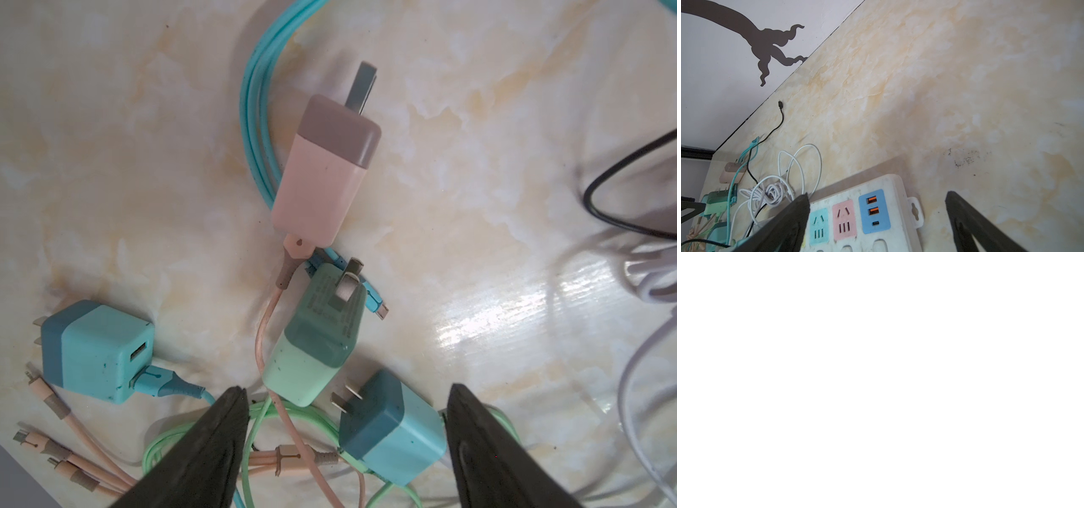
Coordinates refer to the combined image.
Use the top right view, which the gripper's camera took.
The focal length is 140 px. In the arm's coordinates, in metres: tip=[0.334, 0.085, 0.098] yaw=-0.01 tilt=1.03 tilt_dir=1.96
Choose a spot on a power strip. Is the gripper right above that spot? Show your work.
Power strip: at (896, 183)
Spot straight below the gripper: (914, 196)
Error right in the picture ≈ -0.011 m
Error up in the picture ≈ 0.012 m
Picture right, in the arm's axes = (cos(yaw), sin(yaw)) = (cos(-0.01), sin(-0.01)) = (1.000, -0.010)
Picture up, in the arm's axes = (-sin(yaw), cos(yaw)) = (0.010, 1.000)
Move = error right * picture right + error up * picture up = -0.011 * (1.000, -0.010) + 0.012 * (0.010, 1.000) = (-0.011, 0.012) m
New position = tip + move = (0.334, 0.085) + (-0.011, 0.012) = (0.323, 0.097) m
Length of the move = sqrt((-0.011)^2 + 0.012^2) = 0.016 m
Lined up (within 0.02 m)? 0.016 < 0.02, so yes
